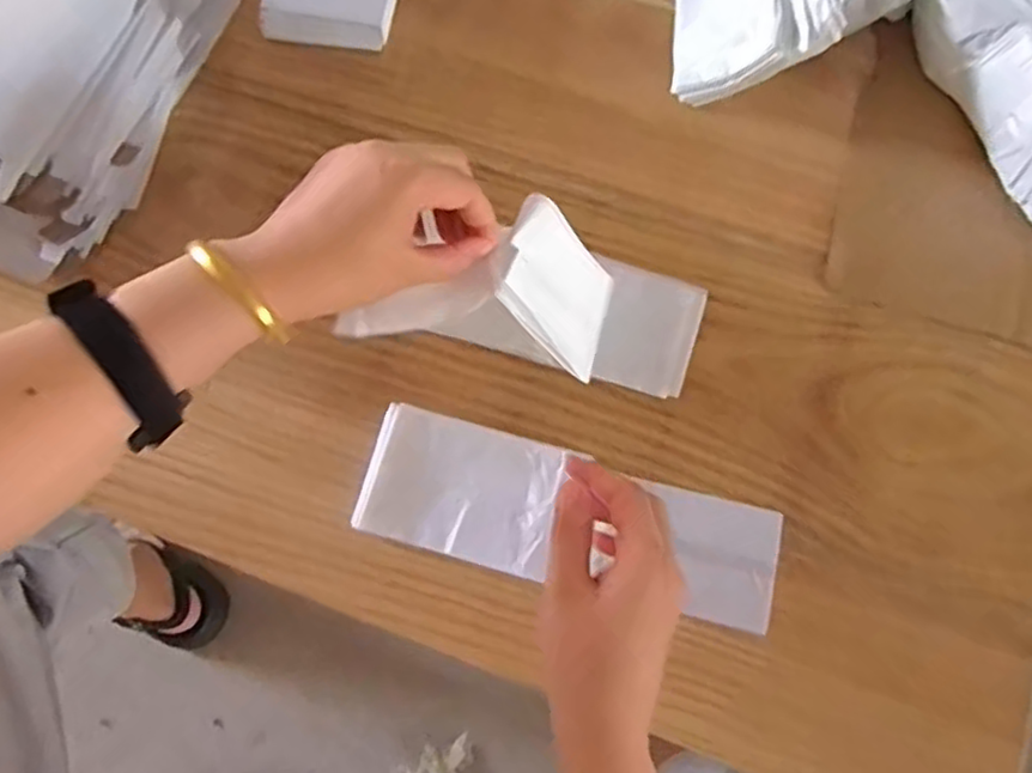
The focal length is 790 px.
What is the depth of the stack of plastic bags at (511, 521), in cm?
49.4
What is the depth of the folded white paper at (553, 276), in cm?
48.1
